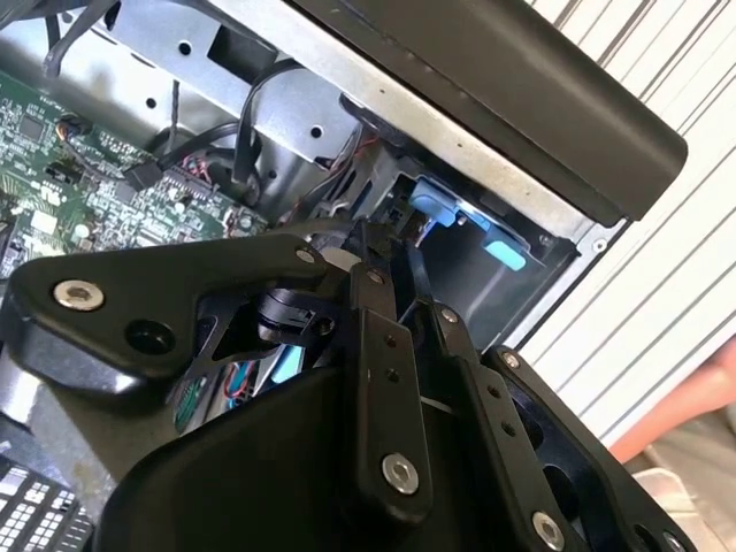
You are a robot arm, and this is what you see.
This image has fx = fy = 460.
Estimate depth: the spot at pixel <193, 298>. Measure in cm. Just the number. 8.0
What's the camera depth reading for the spot at pixel <668, 228>? Measure in cm. Just the number. 33.6
For the spot at pixel <683, 283> and the spot at pixel <354, 480>, whose distance to the camera is larger? spot at pixel <683, 283>
